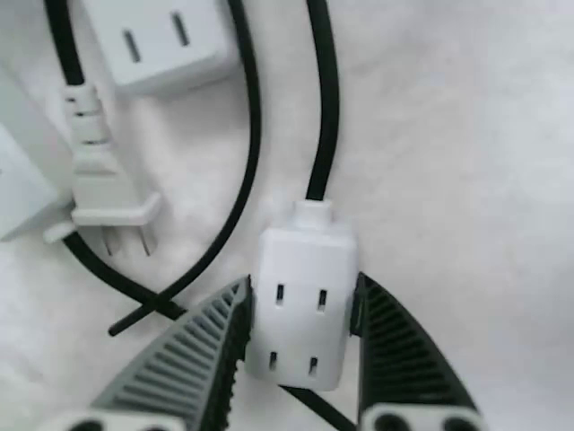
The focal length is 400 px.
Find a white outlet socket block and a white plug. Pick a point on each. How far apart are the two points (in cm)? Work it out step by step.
White outlet socket block: at (34, 154), depth ≈ 10.9 cm
White plug: at (306, 282), depth ≈ 11.0 cm
Offset across the image ≈ 8.1 cm
Depth offset = 11.0 − 10.9 = 0.1 cm
Distance = √(offset across the image² + depth offset²) = √(8.1² + 0.1²) = 8.1 cm
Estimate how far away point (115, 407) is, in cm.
7.6
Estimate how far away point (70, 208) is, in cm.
12.0
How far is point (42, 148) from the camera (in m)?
0.113
